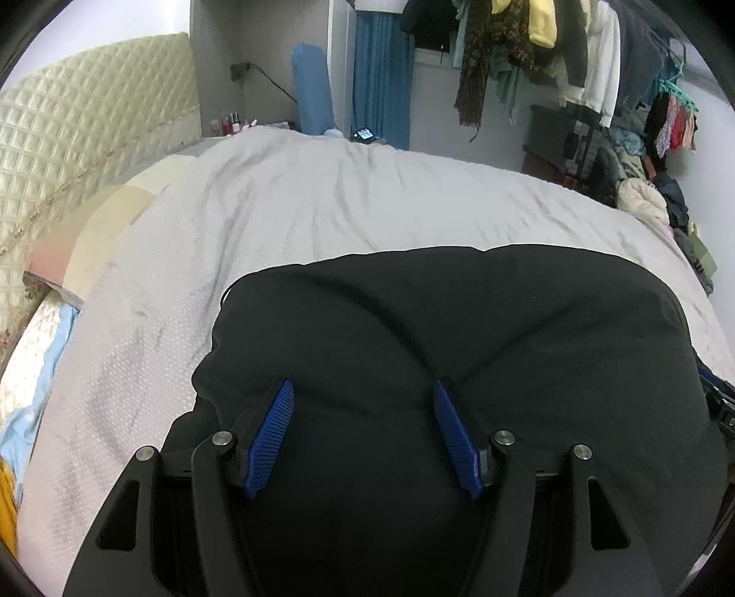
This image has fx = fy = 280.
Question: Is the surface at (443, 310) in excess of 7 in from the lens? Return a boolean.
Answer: False

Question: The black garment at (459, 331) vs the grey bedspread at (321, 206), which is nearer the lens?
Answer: The black garment.

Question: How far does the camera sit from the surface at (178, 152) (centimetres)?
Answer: 52.4 cm.

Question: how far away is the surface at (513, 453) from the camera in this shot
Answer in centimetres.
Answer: 6.1 cm.

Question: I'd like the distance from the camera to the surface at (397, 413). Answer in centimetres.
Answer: 10.6 cm.

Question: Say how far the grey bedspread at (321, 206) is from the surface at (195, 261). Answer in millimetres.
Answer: 228 mm.

